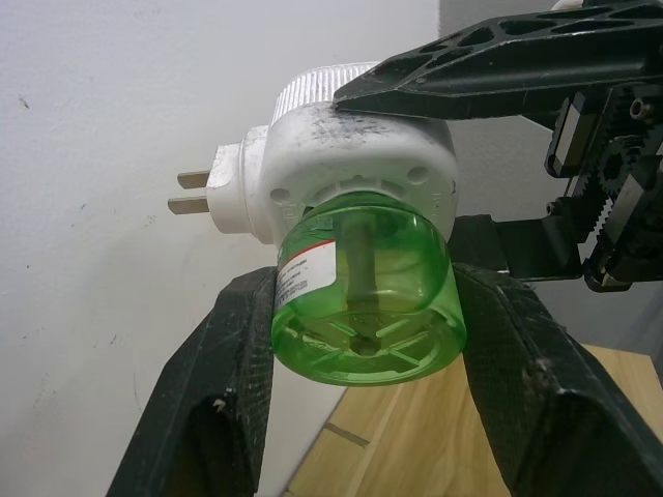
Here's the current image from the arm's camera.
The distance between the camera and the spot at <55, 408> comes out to 6.2 in.
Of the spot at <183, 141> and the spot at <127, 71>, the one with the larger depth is the spot at <183, 141>.
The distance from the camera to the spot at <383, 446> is 14.6 in.
